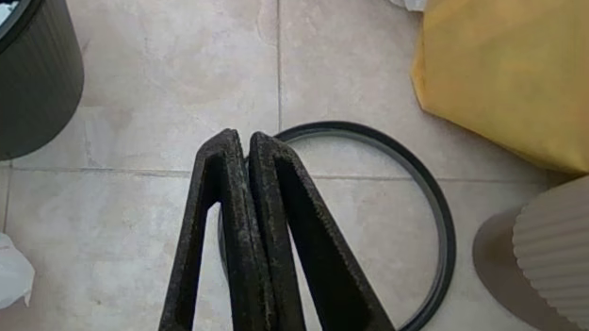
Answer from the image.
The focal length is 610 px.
Check which of the spot at (557, 192) and the spot at (165, 136) is farther from the camera. The spot at (165, 136).
Could you estimate how far the spot at (94, 81) is from the camera? No need to be exact. Don't use digits. Sixty-seven centimetres.
How far is the spot at (388, 199) from me, looking through this camera? No need to be exact. Don't use digits. Sixty-nine centimetres.
Using depth, how far is the spot at (300, 113) from the spot at (152, 237)? No need to be exact. Don't use digits. Twenty-two centimetres.
Compute the norm of the vector from the spot at (420, 1) to the spot at (388, 199). No need to be exact. Don't use digits. Twenty-two centimetres.
Can you measure the spot at (557, 192) to the spot at (165, 136)? No need to be exact. Don't use digits. Thirty-nine centimetres.
At what distance from the camera does the spot at (152, 237) appear? No need to be exact. Don't use digits. Sixty-four centimetres.
